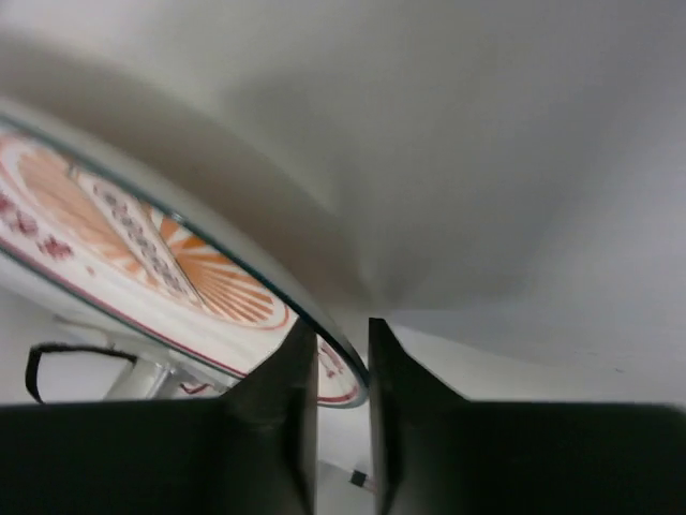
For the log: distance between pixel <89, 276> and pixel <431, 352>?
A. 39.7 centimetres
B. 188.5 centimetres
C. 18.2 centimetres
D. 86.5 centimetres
C
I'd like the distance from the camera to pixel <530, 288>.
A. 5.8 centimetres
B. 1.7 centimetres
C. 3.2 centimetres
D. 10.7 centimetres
D
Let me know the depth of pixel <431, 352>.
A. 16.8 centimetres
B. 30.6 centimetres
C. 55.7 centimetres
A
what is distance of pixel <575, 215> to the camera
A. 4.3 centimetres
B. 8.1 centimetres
B
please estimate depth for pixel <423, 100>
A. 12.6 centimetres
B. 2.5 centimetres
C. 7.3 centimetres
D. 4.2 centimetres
C
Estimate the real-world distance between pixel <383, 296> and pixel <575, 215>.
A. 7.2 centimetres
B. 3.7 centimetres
A
